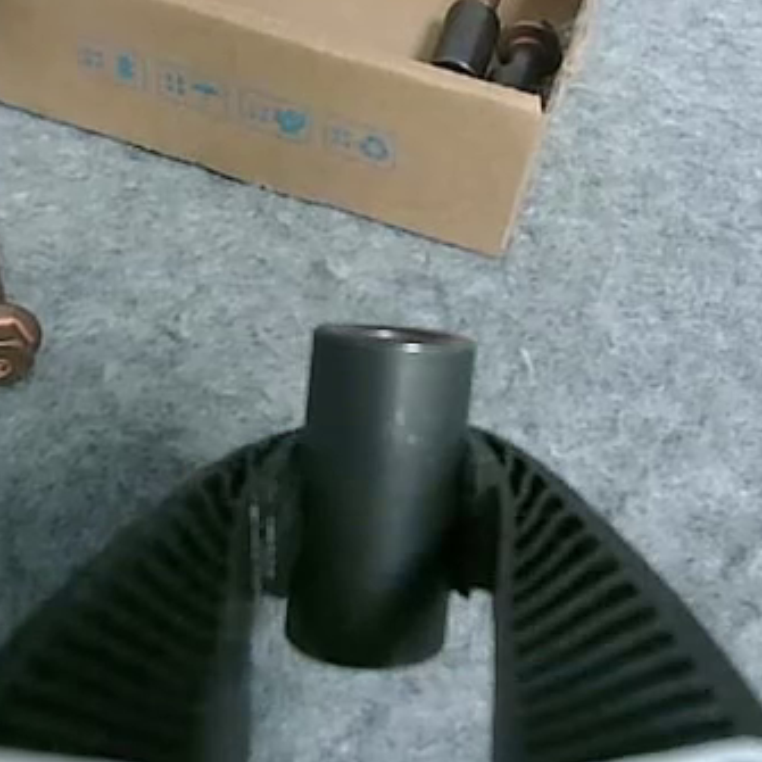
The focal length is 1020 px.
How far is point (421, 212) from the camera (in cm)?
26.8
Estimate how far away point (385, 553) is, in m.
0.115
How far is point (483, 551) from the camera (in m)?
0.116
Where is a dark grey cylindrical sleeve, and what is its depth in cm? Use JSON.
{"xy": [387, 376], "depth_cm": 11.6}
